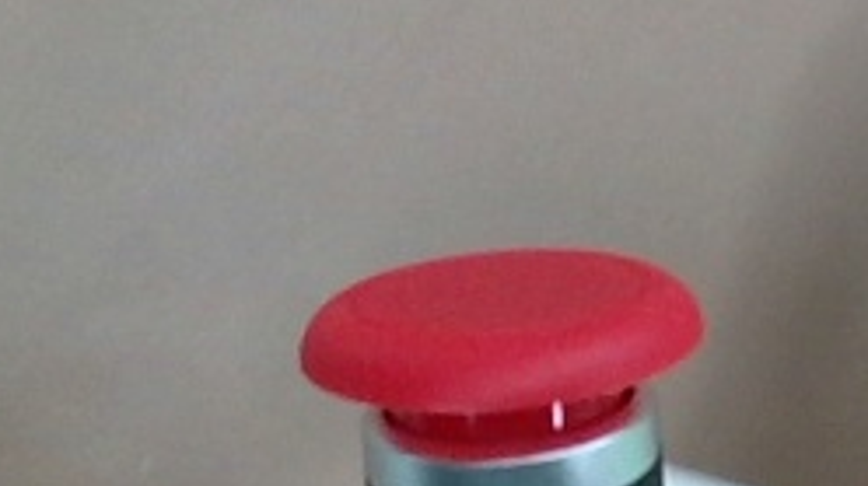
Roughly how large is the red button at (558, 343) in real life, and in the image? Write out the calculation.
Real size ≈ 3.9 cm
Opposite edges: (311, 379), (703, 323)
Apparent size = √((703 - 311)² + (379 - 323)²) = 396 px
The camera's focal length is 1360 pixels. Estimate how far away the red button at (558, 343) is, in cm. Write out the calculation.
Depth = focal length · real size / apparent size = 1360 · 3.9 / 396 = 13.4 cm
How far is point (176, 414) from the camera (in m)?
0.409
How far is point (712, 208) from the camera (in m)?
0.382
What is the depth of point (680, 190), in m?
0.382
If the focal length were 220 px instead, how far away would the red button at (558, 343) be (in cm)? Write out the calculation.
Depth = focal length · real size / apparent size = 220 · 3.9 / 396 = 2.2 cm
